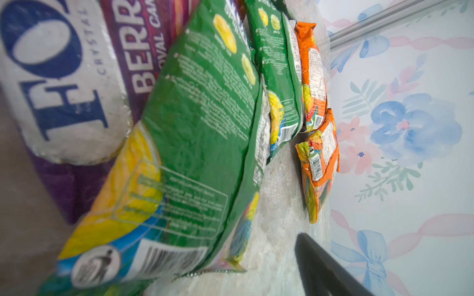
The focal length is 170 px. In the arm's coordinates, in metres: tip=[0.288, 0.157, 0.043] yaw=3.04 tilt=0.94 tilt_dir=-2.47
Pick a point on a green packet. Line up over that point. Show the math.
Green packet: at (200, 115)
Where the gripper would land: (222, 242)
Error right in the picture: about -0.027 m
Error up in the picture: about 0.061 m
Picture right, in the arm's axes = (cos(yaw), sin(yaw)) = (cos(3.04), sin(3.04)) = (-0.995, 0.101)
Picture up, in the arm's axes = (-sin(yaw), cos(yaw)) = (-0.101, -0.995)
Move = error right * picture right + error up * picture up = -0.027 * (-0.995, 0.101) + 0.061 * (-0.101, -0.995) = (0.021, -0.063) m
New position = tip + move = (0.288, 0.157) + (0.021, -0.063) = (0.309, 0.094) m
Distance to move = sqrt(0.021^2 + (-0.063)^2) = 0.066 m
Lined up already (within 0.02 m)? 0.066 >= 0.02, so no
